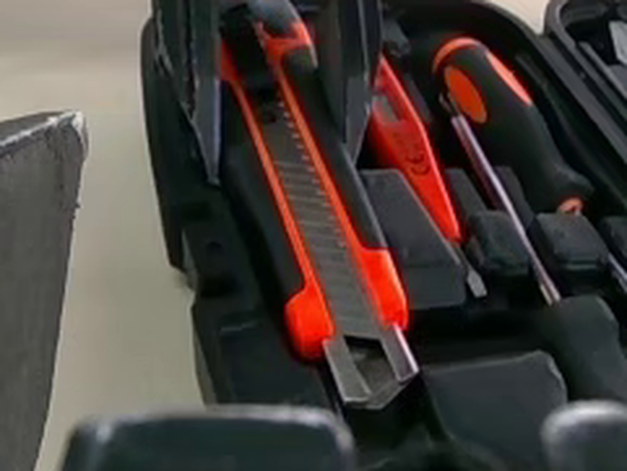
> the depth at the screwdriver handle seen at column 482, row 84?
around 12.6in
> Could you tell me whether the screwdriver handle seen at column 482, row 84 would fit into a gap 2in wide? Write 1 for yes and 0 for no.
1
